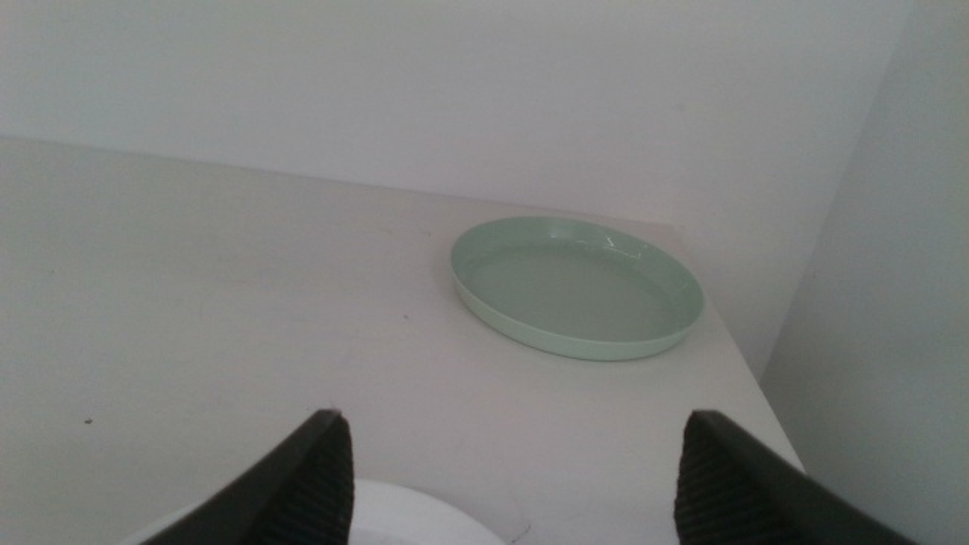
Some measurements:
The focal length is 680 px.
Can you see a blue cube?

No.

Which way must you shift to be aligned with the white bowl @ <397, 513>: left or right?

Left.

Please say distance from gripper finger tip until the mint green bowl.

41.8 centimetres.

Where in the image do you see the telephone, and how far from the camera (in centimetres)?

Not found.

